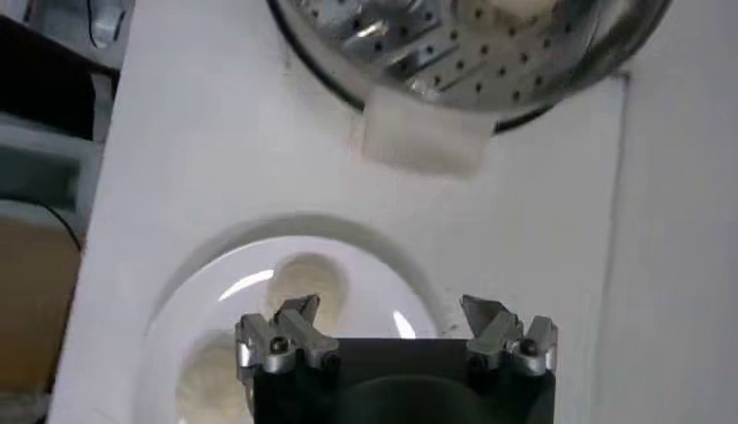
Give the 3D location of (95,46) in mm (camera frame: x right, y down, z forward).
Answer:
(-672, -403, 904)

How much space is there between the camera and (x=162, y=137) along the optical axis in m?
0.401

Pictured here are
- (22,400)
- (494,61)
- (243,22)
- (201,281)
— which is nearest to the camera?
(494,61)

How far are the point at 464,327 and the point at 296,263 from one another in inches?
7.96

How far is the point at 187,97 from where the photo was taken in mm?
407

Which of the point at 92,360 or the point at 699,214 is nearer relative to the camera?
the point at 92,360

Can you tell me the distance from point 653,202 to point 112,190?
620mm

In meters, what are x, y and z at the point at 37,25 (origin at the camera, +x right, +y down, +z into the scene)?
(-0.770, -0.430, 0.861)

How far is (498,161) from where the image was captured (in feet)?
1.453

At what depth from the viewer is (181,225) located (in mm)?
399

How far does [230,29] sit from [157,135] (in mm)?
142

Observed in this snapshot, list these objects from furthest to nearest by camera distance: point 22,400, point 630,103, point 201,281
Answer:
point 22,400
point 630,103
point 201,281

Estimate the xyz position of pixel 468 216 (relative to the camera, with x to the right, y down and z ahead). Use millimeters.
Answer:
(110, 3, 436)

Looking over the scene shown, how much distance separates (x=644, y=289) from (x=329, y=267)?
377 millimetres

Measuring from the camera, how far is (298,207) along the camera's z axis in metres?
0.415

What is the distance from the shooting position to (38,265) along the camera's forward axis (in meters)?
0.989

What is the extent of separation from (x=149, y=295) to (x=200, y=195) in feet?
0.380

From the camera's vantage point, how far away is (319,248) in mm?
398

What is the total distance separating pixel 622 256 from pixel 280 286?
0.399 m

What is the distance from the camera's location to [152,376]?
0.369 metres

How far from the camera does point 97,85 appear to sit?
2.669 ft

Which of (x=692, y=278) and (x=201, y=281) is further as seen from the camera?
(x=692, y=278)

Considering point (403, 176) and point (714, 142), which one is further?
point (714, 142)
